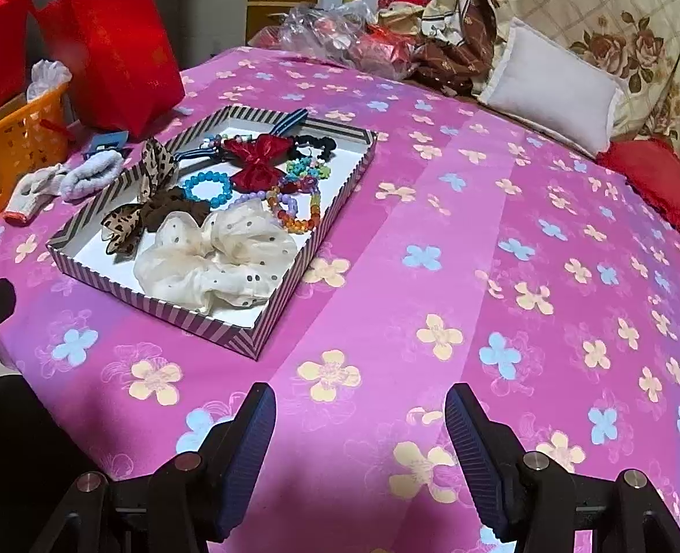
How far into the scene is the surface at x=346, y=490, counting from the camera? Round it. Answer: 7 in from the camera.
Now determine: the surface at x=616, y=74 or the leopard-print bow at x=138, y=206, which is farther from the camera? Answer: The surface at x=616, y=74 sits farther back.
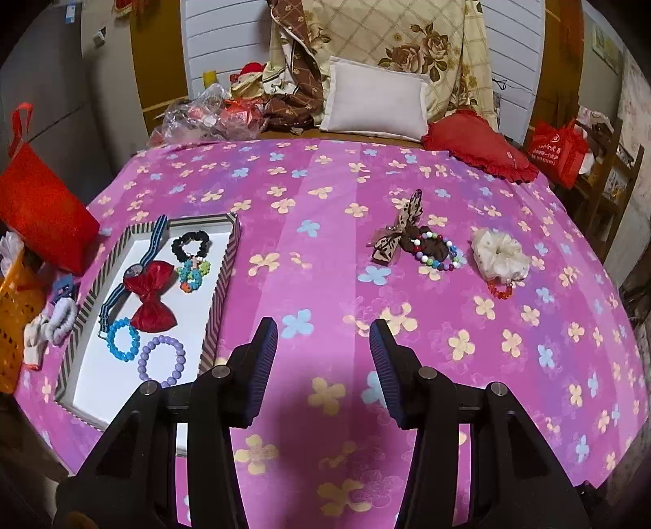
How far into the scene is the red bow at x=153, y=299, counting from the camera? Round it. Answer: 11 in from the camera.
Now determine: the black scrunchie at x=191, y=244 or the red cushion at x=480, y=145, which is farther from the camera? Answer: The red cushion sits farther back.
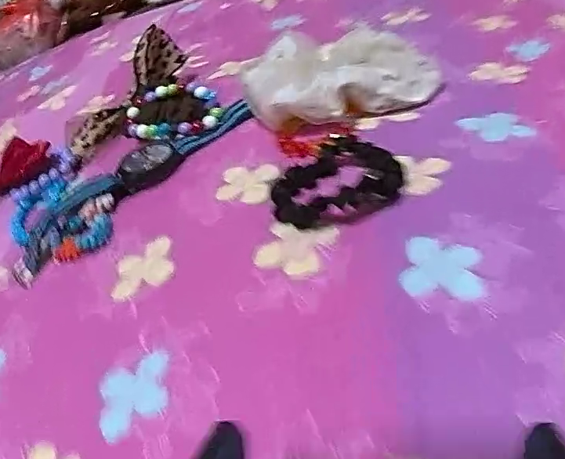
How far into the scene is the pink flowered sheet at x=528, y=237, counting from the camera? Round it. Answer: 8 in from the camera.
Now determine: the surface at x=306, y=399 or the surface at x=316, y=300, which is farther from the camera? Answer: The surface at x=316, y=300 sits farther back.
